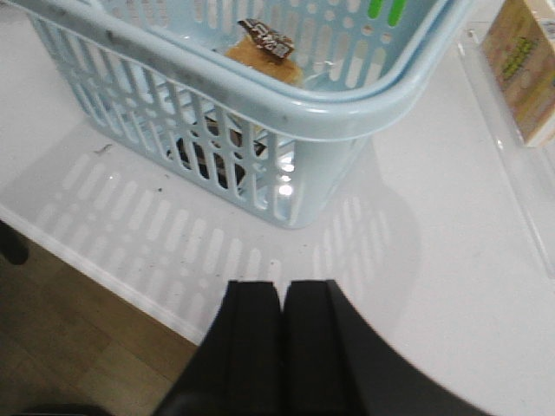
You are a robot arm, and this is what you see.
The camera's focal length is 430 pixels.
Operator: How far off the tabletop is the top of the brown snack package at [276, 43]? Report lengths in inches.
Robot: 3.0 inches
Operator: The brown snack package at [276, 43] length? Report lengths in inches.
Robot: 2.3 inches
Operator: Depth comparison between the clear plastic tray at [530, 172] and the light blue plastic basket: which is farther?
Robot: the clear plastic tray
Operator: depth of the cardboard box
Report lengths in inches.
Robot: 17.5 inches
